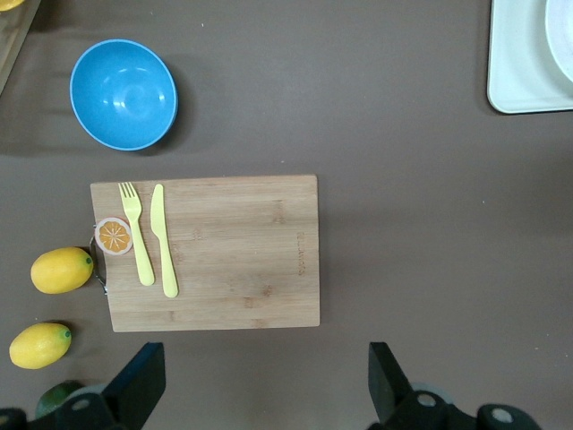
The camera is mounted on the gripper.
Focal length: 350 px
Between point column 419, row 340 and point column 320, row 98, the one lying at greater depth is point column 419, row 340.
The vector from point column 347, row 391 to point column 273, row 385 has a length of 13 centimeters.
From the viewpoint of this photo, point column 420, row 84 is 49 centimeters away.
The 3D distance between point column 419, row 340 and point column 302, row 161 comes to 35 centimeters.
